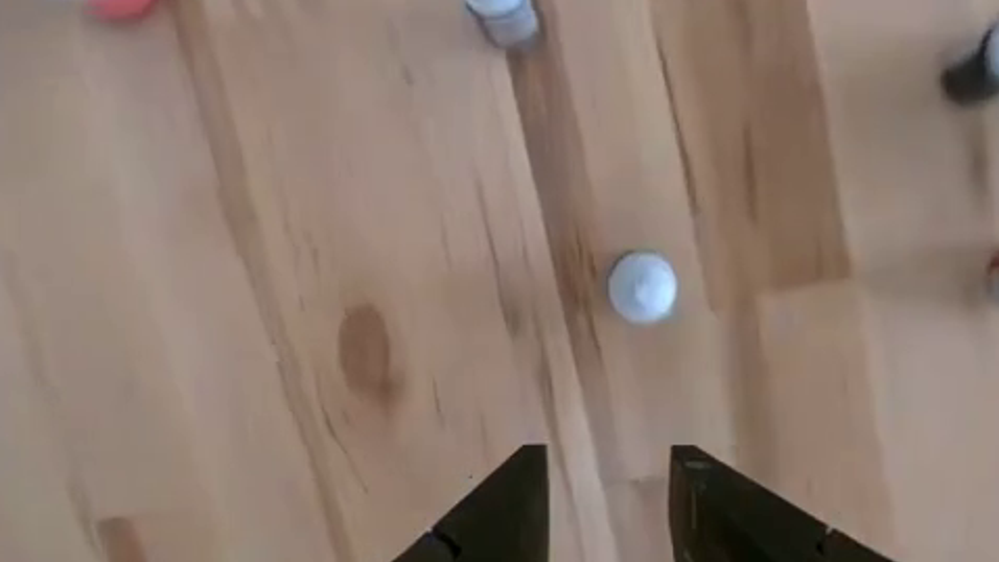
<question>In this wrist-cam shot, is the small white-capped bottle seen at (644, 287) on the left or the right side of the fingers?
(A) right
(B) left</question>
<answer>A</answer>
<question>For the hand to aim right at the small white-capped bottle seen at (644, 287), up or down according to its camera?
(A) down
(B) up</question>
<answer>B</answer>
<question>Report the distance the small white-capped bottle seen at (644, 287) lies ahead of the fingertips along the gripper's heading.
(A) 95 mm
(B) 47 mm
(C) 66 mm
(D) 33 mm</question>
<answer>C</answer>
